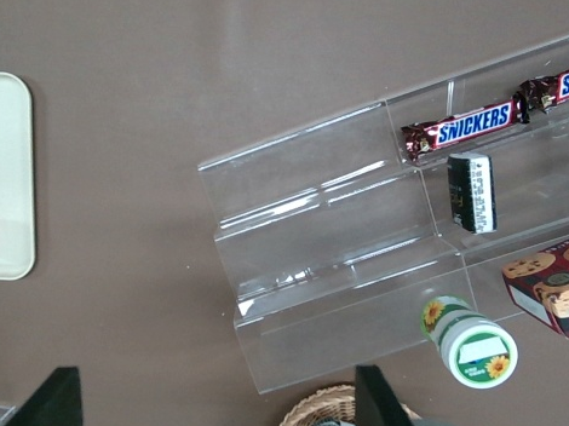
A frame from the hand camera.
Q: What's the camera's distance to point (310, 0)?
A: Its depth is about 55.7 cm.
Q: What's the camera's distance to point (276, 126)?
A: Its depth is about 57.7 cm.
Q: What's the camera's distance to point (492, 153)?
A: Its depth is about 58.5 cm.
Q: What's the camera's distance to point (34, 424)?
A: Its depth is about 11.4 cm.
